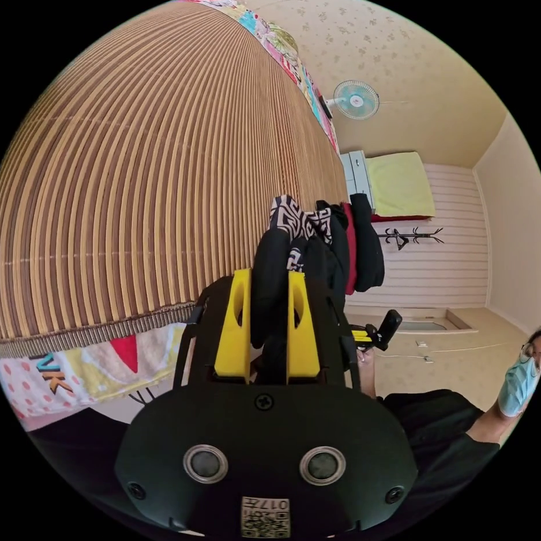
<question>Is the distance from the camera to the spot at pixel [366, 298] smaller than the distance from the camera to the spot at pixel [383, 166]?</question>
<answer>No.</answer>
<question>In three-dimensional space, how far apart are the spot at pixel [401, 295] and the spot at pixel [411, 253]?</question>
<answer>Around 0.67 meters.</answer>
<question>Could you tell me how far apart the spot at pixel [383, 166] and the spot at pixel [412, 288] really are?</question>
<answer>About 1.86 meters.</answer>
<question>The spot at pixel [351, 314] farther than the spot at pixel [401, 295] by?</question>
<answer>Around 0.44 meters, I think.</answer>
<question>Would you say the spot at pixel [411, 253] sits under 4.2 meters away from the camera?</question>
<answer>Yes.</answer>
